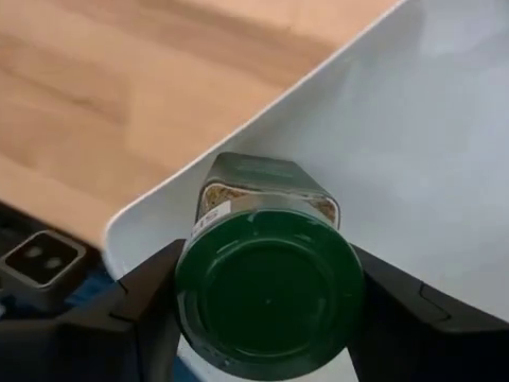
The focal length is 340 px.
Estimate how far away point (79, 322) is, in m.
0.056
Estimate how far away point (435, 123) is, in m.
0.153
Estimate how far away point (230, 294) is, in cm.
7.8
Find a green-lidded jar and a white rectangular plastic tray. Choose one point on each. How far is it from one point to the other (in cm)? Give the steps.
Green-lidded jar: pixel (270, 279), depth ~ 7.7 cm
White rectangular plastic tray: pixel (419, 123), depth ~ 15.6 cm
Gap in the image plane ~ 9.3 cm
Depth gap = 15.6 - 7.7 = 7.9 cm
Distance = sqrt(gap in the image plane**2 + depth gap**2) = sqrt(9.3**2 + 7.9**2) = 12.2 cm
